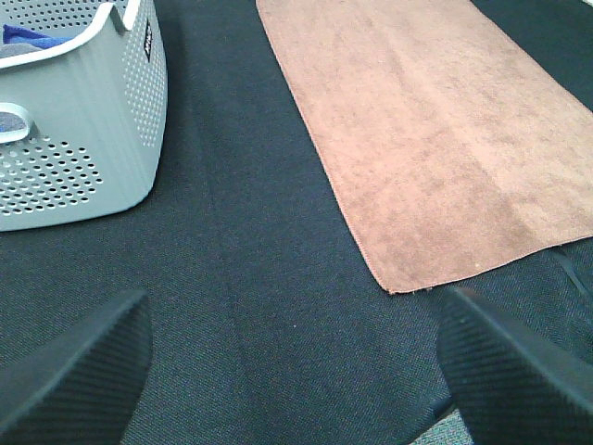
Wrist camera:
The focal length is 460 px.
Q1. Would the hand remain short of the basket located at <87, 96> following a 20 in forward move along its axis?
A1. No.

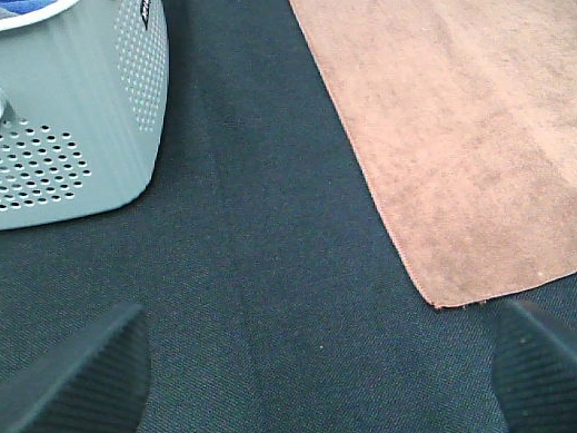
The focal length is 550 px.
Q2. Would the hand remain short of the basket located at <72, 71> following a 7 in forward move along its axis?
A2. Yes.

